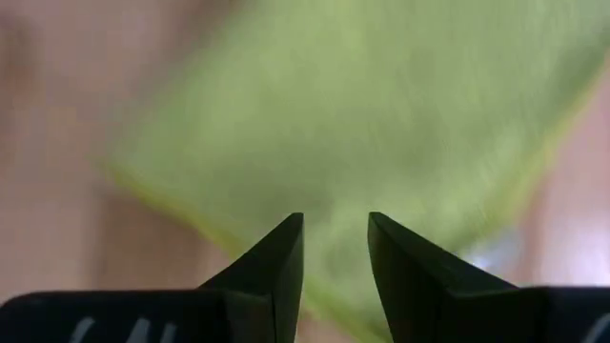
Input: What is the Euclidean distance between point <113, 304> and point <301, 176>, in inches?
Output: 3 inches
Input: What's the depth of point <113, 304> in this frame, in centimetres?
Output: 3 centimetres
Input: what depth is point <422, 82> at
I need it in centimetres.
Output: 13 centimetres
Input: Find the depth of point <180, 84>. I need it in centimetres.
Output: 12 centimetres
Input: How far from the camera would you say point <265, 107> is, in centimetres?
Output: 12 centimetres
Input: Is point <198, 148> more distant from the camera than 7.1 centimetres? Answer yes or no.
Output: Yes
